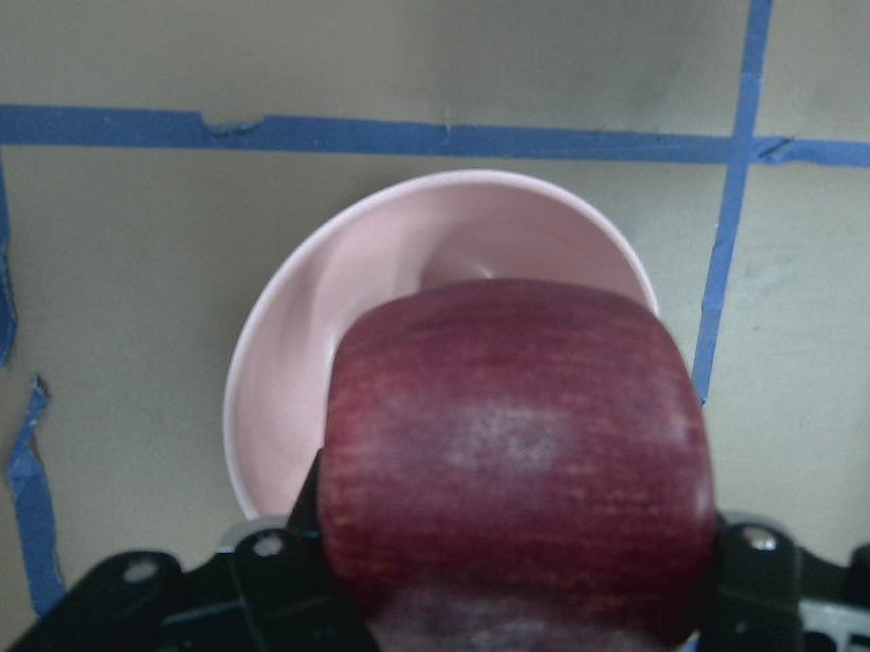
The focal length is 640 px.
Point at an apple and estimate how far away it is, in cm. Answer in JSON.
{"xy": [514, 492], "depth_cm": 10.5}
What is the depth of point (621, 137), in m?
0.220
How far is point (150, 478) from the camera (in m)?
0.199
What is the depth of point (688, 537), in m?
0.104
